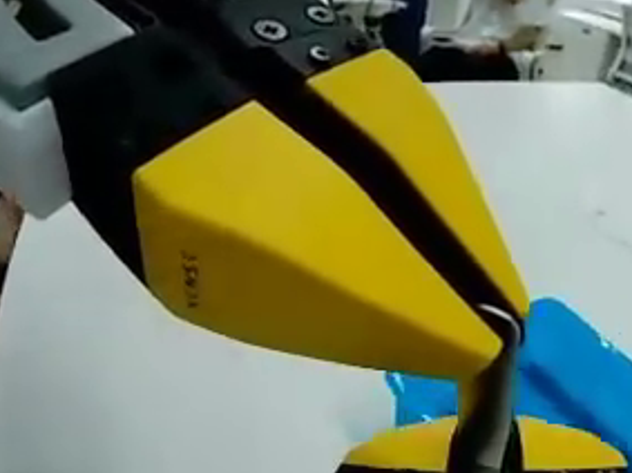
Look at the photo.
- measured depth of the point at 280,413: 27.1 centimeters
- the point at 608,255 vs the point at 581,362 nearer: the point at 581,362
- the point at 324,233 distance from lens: 5.2 centimeters
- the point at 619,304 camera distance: 32.7 centimeters
